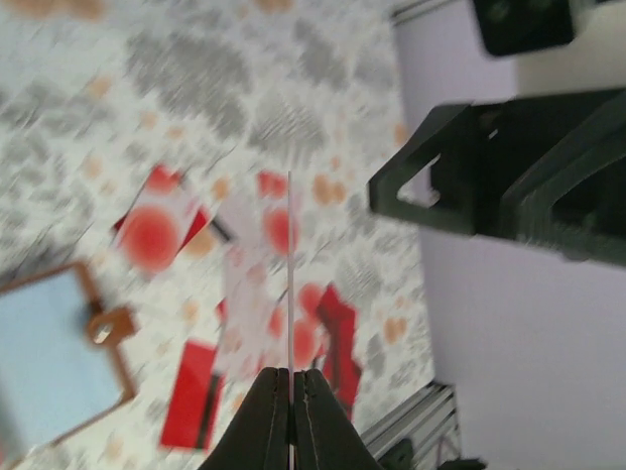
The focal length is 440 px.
Find the difference in distance from the camera, point (489, 298) versus point (2, 174). Give it in millimetres. Number only.
535

Find the difference in distance from the camera, point (112, 317) versus point (483, 117). Give it in millimetres. Number only.
58

Find the difference in distance from the camera, point (252, 286) versus point (516, 42). Give it in millimetres. Number only.
241

What is the distance between the camera and point (275, 91)? Give it in millimetres. Number only.
500

How long would a straight line from point (252, 286) to point (489, 298) be? Give it in millimetres. Number only.
523

Between point (275, 91) and point (483, 117), how far is it? Give it in millimetres. Number only.
332

